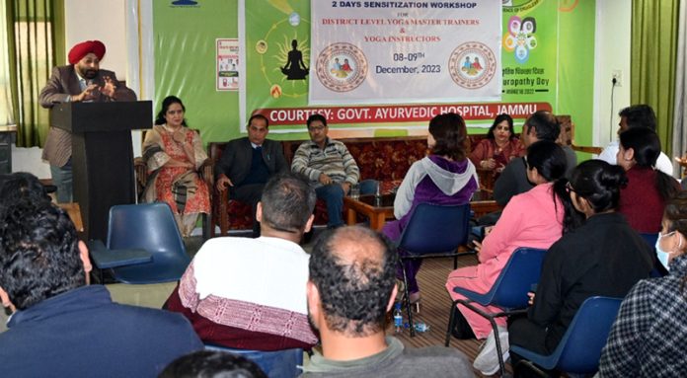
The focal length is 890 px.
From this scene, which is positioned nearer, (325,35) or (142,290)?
(142,290)

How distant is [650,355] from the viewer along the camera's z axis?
2668 mm

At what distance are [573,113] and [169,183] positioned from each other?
13.9 ft

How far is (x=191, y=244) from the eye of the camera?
7703mm

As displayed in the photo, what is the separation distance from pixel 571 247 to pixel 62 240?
192cm

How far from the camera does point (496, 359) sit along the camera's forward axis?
4.30 m

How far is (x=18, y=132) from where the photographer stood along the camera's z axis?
333 inches

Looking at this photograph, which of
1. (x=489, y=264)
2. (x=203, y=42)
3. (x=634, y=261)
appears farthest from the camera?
(x=203, y=42)

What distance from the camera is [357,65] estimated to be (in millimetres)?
8266

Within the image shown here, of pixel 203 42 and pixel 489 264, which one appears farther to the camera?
pixel 203 42

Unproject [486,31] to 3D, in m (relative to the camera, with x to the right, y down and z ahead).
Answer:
(1.37, -1.52, 8.60)

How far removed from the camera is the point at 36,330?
199cm

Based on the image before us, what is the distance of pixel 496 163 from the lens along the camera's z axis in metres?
7.55

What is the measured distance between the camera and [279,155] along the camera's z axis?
762 centimetres

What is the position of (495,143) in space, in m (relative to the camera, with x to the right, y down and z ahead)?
(1.31, -0.39, 7.70)

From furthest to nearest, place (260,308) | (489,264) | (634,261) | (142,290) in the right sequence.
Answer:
1. (142,290)
2. (489,264)
3. (634,261)
4. (260,308)

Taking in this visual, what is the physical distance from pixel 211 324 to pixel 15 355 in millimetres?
765

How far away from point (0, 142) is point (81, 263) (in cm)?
667

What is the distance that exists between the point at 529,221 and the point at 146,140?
12.8 ft

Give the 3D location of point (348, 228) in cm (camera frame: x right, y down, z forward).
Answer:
(1, 8, 188)

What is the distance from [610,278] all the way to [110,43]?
7251mm

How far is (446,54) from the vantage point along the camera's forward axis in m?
8.53

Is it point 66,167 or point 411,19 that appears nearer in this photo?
point 66,167
